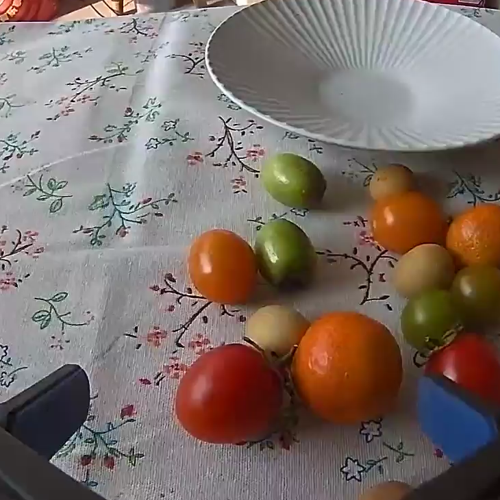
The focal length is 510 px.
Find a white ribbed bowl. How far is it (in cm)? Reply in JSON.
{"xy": [361, 70], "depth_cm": 34.1}
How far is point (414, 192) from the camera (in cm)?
23.8
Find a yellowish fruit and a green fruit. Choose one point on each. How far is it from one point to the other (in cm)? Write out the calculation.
Yellowish fruit: pixel (395, 178), depth ≈ 25.0 cm
Green fruit: pixel (292, 181), depth ≈ 25.3 cm
Gap across the image ≈ 5.2 cm
Depth gap = 25.3 - 25.0 = 0.3 cm
Distance = sqrt(gap across the image^2 + depth gap^2) = sqrt(5.2^2 + 0.3^2) = 5.2 cm
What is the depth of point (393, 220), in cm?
22.9
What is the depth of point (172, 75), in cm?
34.7
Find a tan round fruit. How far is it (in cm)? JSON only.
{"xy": [425, 267], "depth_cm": 21.3}
